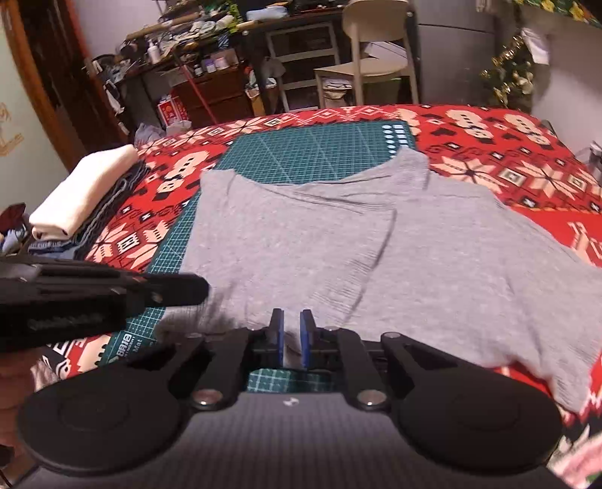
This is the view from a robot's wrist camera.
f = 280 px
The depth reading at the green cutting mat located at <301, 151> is 38.6cm.
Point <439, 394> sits 5.0cm from the camera.
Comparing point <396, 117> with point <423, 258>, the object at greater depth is point <396, 117>.
